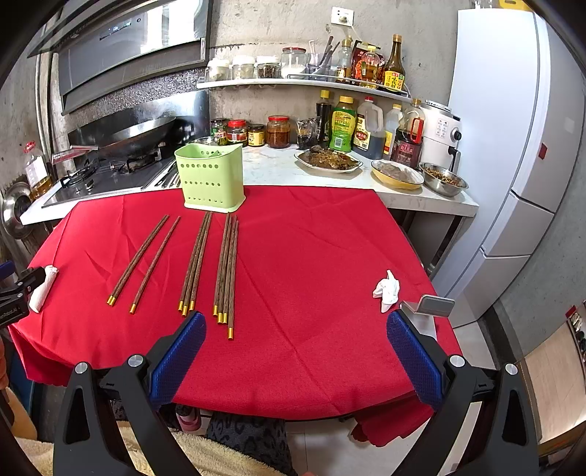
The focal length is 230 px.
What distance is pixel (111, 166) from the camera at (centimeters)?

62.3 cm

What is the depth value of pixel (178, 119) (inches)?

30.3 in

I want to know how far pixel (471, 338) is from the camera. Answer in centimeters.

91.3 cm

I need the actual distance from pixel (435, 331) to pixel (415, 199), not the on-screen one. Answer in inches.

18.9 in

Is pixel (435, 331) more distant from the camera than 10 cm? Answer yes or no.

Yes

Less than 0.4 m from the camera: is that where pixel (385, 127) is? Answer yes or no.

No

